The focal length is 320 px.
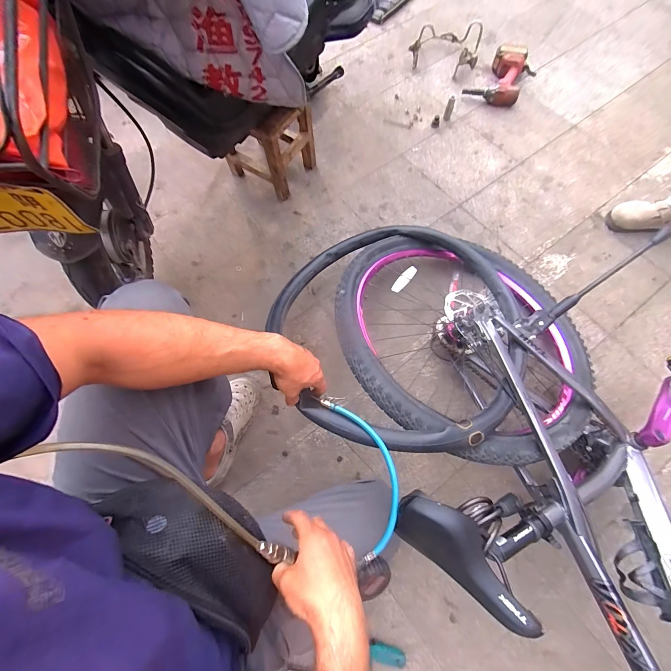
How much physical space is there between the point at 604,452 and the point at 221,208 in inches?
51.04

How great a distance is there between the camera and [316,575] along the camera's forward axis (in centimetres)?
35.5

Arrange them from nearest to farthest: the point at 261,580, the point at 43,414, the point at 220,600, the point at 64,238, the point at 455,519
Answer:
the point at 43,414, the point at 220,600, the point at 261,580, the point at 455,519, the point at 64,238

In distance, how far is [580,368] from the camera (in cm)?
76.7

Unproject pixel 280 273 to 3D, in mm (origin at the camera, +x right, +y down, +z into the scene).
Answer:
(-181, -205, 1039)

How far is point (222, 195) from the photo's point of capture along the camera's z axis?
114.5 cm

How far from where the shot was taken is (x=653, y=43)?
1346 millimetres

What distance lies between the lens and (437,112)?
1.232 m

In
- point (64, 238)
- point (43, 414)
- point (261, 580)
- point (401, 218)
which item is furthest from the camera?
point (401, 218)

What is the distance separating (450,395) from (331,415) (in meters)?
0.431

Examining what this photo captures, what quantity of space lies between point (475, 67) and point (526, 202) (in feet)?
2.262

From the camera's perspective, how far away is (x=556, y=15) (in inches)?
56.07

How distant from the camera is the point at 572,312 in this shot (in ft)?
3.049

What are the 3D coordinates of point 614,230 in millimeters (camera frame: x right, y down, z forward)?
(900, -340, 1021)

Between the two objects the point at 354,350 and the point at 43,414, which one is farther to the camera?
the point at 354,350

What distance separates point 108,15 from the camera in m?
0.577

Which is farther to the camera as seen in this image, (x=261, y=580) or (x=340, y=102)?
(x=340, y=102)

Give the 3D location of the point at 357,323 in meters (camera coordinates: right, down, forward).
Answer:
(0.048, -0.026, 0.697)

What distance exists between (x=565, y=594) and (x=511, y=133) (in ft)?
4.679

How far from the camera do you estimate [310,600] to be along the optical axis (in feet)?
1.096

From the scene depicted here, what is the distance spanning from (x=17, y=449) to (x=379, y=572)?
52.3 centimetres

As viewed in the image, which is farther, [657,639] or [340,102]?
[340,102]

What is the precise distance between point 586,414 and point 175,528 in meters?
0.804
